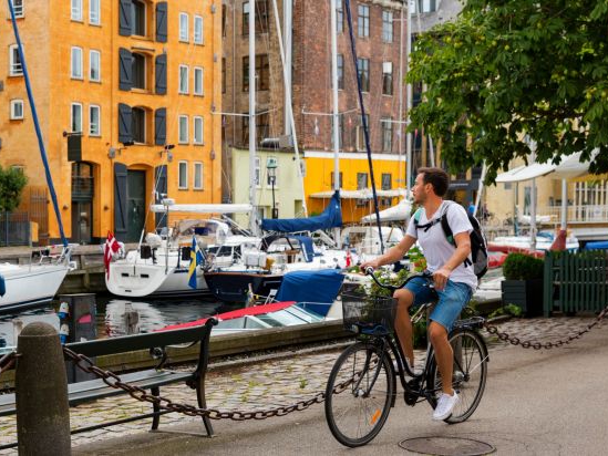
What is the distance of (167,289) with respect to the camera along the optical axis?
131ft

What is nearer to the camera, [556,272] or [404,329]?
[404,329]

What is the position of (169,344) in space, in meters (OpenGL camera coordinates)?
(-1.02, -0.89, -8.92)

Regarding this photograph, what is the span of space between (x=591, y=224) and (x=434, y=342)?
47.4 meters

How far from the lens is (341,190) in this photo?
6880 centimetres

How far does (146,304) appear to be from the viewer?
38.8 metres

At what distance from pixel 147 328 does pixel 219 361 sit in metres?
17.9

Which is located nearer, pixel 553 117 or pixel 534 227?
pixel 553 117

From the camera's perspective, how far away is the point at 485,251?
369 inches

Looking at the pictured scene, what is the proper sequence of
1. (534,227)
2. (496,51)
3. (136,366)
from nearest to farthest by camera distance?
(136,366) → (496,51) → (534,227)

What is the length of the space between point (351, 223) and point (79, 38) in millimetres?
18374

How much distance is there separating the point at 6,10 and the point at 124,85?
7.00 m

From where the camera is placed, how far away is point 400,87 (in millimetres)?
75991

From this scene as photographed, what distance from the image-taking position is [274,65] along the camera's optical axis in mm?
67855

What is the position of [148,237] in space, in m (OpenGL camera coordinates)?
(-5.44, -0.33, -41.16)

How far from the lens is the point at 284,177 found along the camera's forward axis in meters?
67.8

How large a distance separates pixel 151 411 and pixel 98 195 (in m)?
47.6

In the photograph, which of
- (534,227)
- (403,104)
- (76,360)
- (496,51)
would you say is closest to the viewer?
(76,360)

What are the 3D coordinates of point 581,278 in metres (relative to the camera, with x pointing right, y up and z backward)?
(4.61, -0.84, -19.58)

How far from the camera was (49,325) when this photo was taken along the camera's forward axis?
23.7 feet

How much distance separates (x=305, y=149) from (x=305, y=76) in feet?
14.1

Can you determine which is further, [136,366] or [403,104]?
[403,104]

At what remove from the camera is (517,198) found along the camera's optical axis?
253 ft
